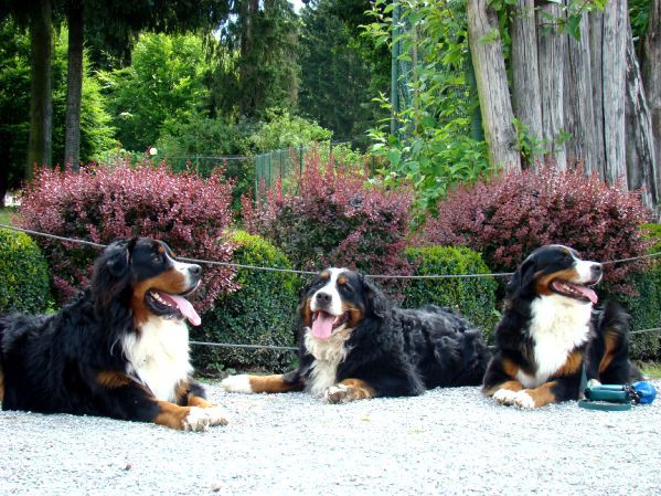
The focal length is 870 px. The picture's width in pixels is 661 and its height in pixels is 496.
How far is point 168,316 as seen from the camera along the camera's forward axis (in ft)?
20.1

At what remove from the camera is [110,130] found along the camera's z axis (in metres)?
35.1

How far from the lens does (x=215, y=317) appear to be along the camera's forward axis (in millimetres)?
8673

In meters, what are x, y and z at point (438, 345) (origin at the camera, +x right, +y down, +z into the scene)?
(0.98, 0.88, 7.86)

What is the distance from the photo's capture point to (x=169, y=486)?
4.48 metres

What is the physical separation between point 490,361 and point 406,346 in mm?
732

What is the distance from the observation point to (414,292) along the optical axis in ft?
31.1

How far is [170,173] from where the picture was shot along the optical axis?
358 inches

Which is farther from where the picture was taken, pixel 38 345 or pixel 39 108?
pixel 39 108

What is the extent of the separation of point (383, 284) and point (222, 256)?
5.88 ft

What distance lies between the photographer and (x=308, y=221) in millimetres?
9008

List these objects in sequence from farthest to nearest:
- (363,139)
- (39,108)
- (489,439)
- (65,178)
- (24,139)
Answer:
(363,139)
(24,139)
(39,108)
(65,178)
(489,439)

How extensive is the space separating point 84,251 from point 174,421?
285cm

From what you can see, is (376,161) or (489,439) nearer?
(489,439)

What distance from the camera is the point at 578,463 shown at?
16.8ft

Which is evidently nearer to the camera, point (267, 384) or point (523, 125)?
point (267, 384)

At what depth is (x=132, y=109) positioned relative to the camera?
4654cm

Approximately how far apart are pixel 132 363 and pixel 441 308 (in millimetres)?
3563

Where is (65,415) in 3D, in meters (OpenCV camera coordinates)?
(-1.91, 1.21, 6.25)

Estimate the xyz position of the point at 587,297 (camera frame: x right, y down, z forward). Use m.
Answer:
(2.06, 0.40, 6.96)

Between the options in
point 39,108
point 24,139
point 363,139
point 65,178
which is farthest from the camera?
point 363,139

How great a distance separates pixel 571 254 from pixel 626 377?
1.45 metres

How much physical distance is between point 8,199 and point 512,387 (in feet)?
95.2
